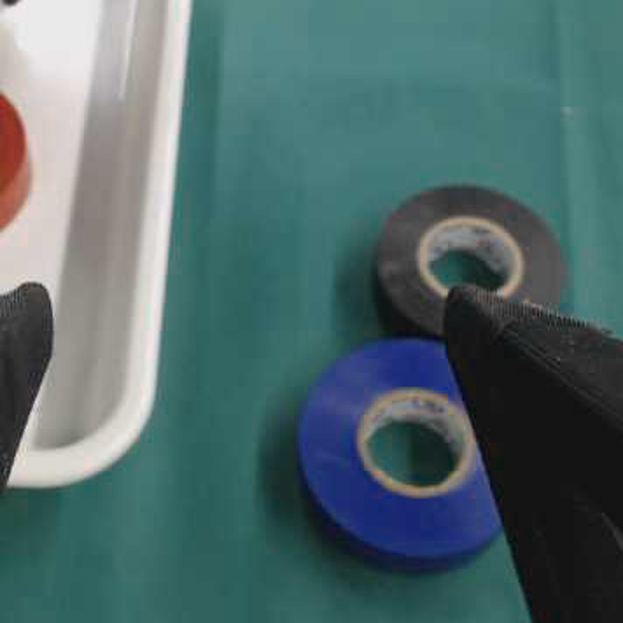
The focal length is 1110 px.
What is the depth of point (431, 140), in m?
0.45
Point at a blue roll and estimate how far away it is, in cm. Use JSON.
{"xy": [398, 524], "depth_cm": 34.3}
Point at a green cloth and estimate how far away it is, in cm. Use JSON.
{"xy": [573, 34], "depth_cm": 48.3}
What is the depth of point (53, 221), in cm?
42.4
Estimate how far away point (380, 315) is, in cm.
40.4
